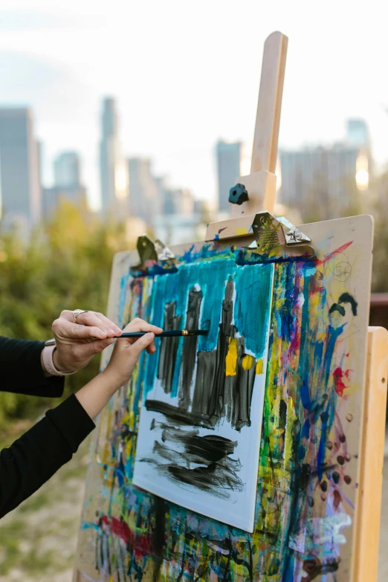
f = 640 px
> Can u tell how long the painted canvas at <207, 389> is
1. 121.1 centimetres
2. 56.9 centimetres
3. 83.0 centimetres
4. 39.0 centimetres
4. 39.0 centimetres
